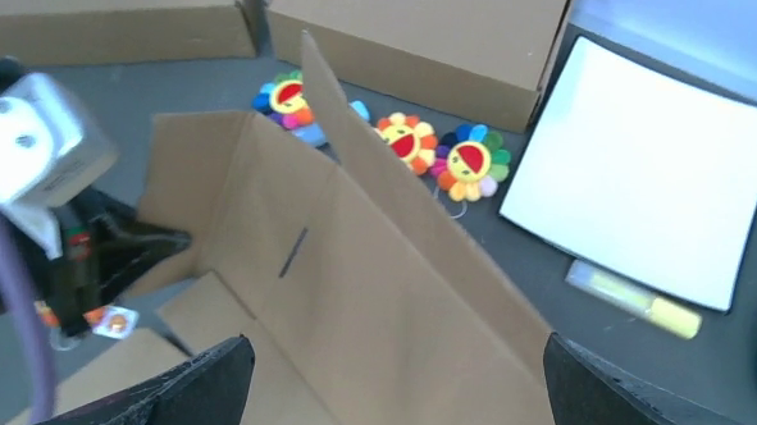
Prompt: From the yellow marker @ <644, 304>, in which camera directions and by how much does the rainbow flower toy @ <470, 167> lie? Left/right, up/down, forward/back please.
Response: 147 millimeters left; 123 millimeters up; 25 millimeters forward

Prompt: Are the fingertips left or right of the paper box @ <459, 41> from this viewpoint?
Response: left

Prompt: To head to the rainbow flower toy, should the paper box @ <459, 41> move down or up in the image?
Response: down

